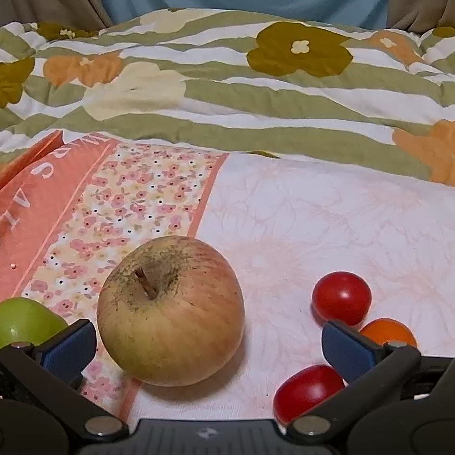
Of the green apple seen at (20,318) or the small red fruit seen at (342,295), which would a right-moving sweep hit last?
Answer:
the small red fruit
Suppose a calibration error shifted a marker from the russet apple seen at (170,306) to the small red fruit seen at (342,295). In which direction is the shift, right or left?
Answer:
right
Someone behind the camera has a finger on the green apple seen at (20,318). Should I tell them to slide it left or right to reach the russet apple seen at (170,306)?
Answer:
right
